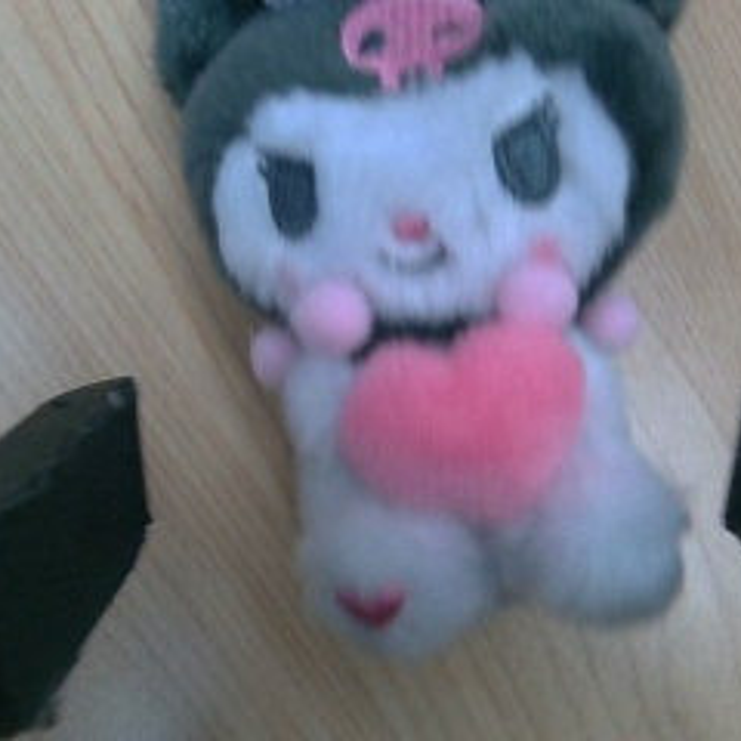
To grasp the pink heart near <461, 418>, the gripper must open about 1.0 inches.
